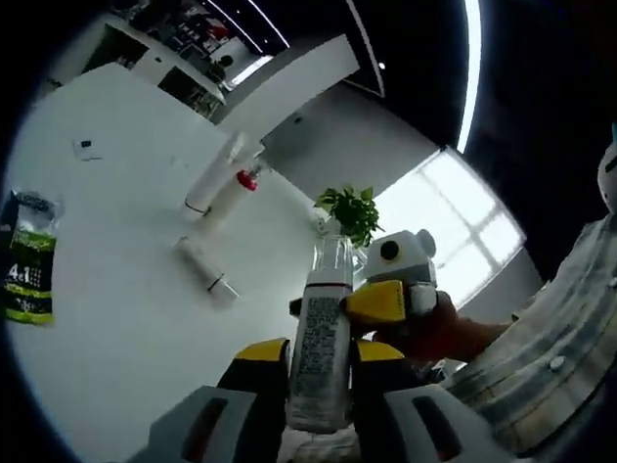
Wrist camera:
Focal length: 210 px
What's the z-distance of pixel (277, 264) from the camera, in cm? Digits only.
49.8
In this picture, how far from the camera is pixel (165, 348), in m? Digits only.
0.153
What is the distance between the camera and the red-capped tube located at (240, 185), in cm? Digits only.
32.3
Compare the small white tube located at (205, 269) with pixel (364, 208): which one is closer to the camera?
small white tube located at (205, 269)
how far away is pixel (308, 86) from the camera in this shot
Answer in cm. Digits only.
229.3
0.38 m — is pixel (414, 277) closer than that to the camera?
Yes
